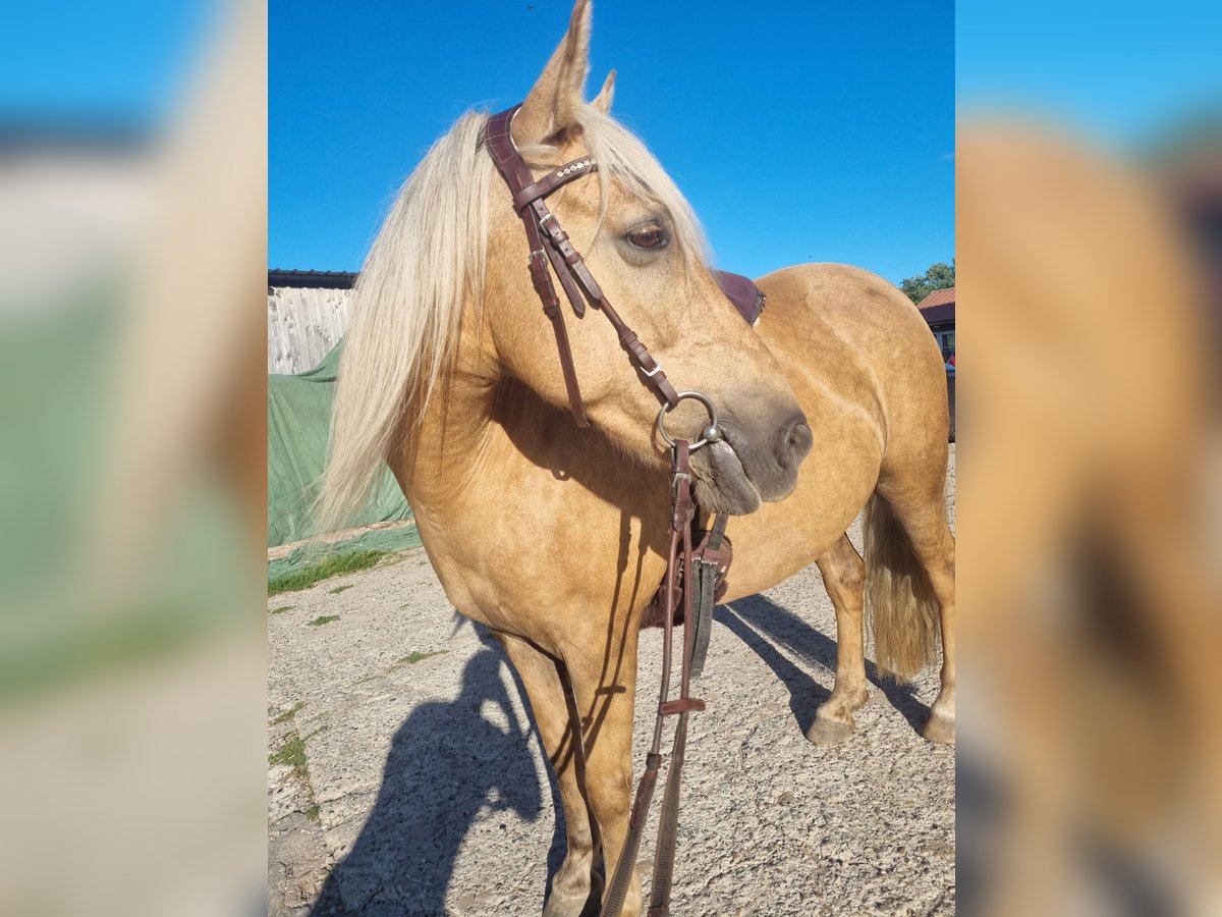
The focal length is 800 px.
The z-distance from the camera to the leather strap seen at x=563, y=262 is 1119 millimetres.
